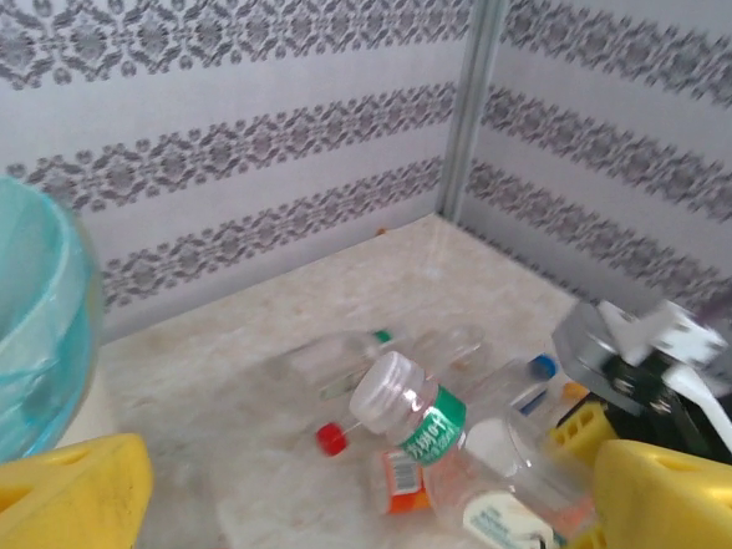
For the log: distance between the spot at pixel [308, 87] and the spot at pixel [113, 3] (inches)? 9.6 in
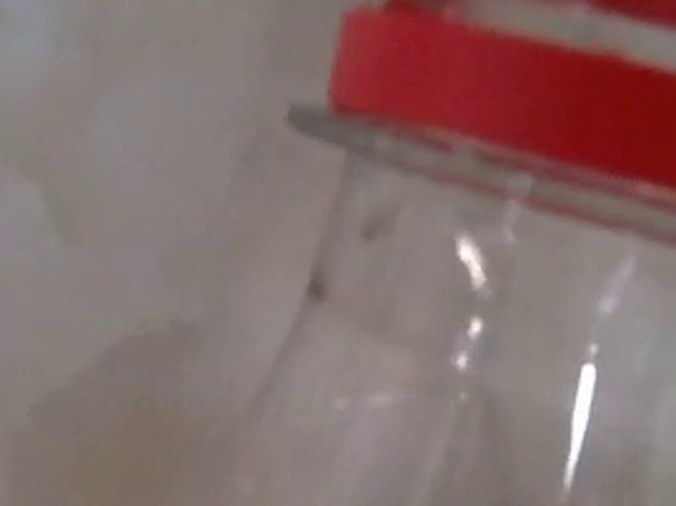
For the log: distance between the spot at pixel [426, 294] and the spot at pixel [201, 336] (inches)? 0.9 in
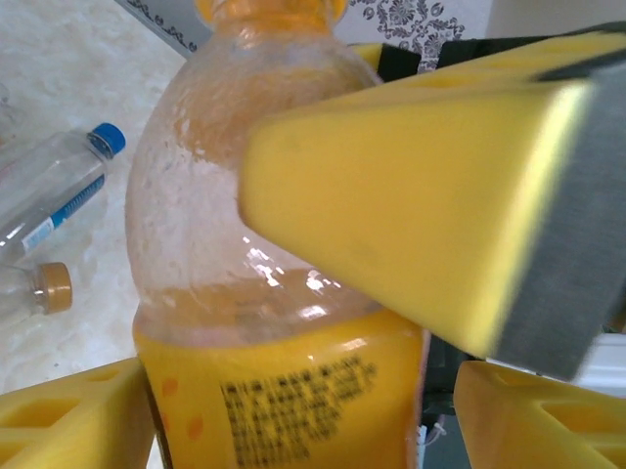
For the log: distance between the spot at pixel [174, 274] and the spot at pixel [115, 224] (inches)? 13.8 in
